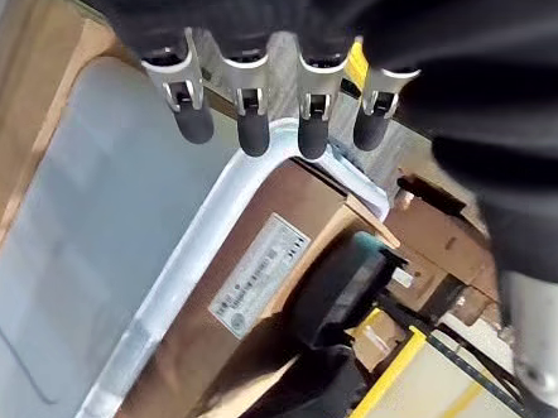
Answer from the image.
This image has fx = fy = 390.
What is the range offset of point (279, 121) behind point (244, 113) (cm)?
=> 22.7
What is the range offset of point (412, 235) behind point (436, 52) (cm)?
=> 195.8
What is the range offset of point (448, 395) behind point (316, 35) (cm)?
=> 203.9
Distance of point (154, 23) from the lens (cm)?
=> 8.3
